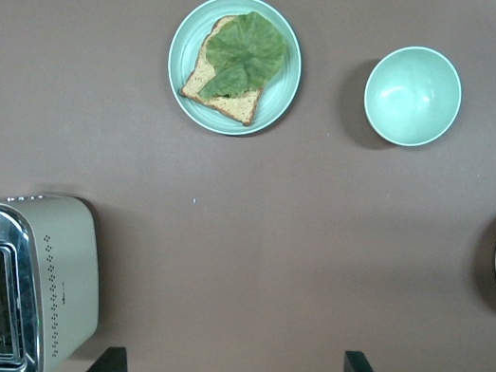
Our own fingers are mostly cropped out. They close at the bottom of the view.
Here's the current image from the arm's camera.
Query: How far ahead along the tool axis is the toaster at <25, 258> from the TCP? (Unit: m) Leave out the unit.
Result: 0.279
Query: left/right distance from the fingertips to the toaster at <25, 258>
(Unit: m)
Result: left by 0.274
